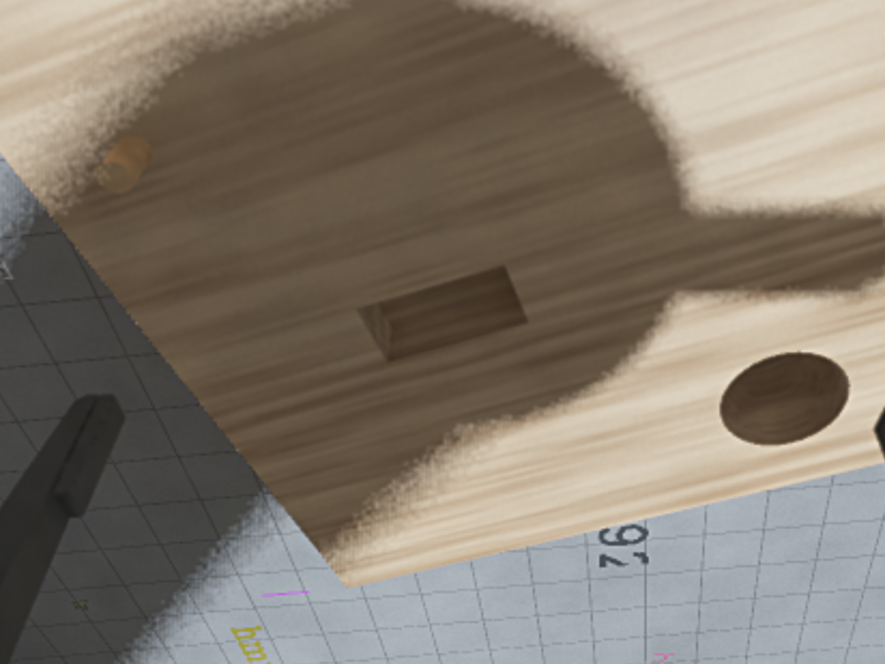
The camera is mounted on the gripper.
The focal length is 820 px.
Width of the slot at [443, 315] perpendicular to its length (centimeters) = 1.3
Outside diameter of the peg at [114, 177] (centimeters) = 0.5
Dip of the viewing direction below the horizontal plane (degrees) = 51
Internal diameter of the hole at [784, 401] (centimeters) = 2.5
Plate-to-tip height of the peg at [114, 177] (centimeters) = 0.8
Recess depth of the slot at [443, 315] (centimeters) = 1.0
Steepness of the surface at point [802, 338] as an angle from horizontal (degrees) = 0
